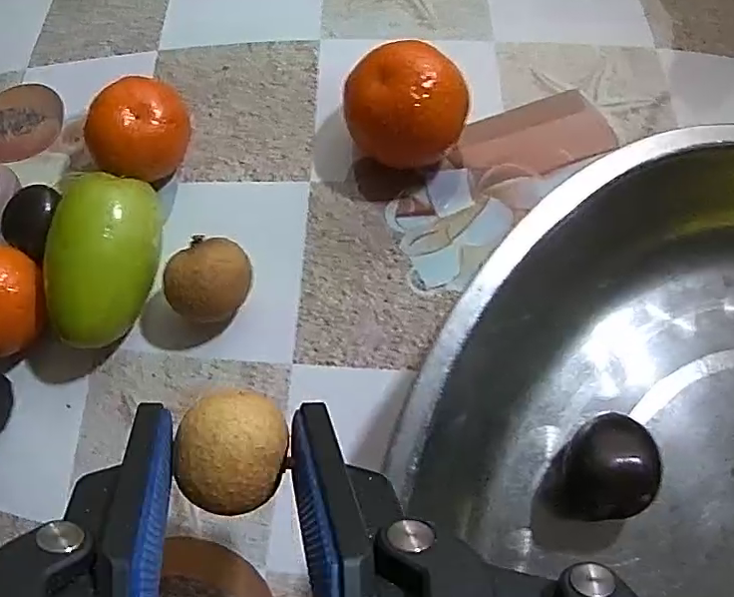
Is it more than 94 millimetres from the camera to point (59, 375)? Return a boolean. True
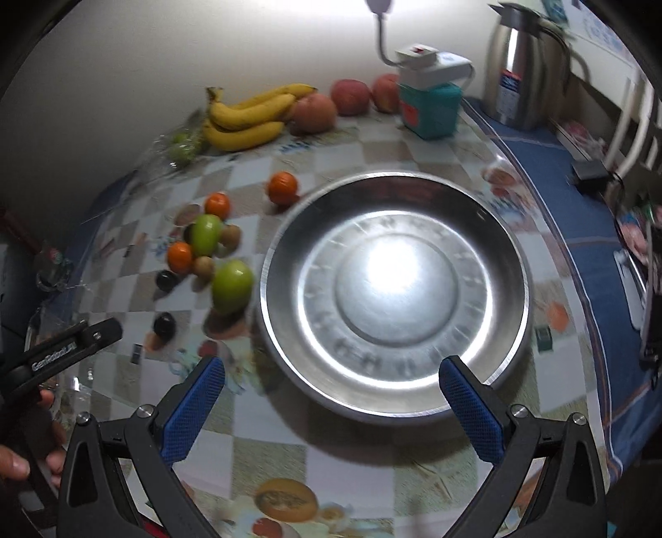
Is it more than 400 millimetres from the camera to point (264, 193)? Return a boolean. False
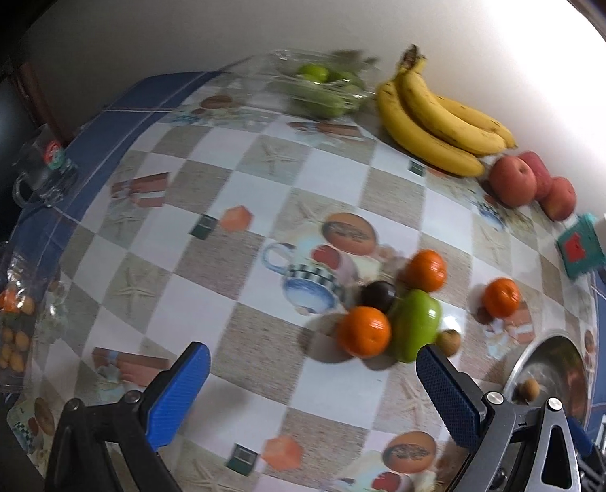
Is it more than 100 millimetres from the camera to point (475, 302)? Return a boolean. True
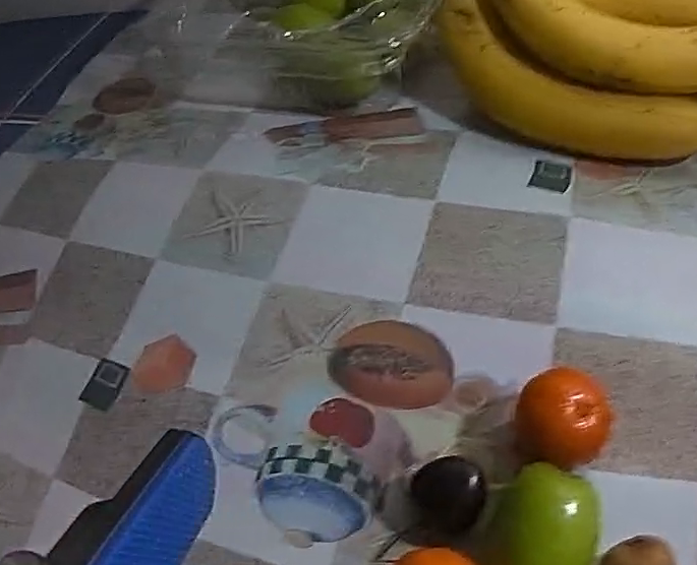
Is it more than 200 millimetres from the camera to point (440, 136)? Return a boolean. True
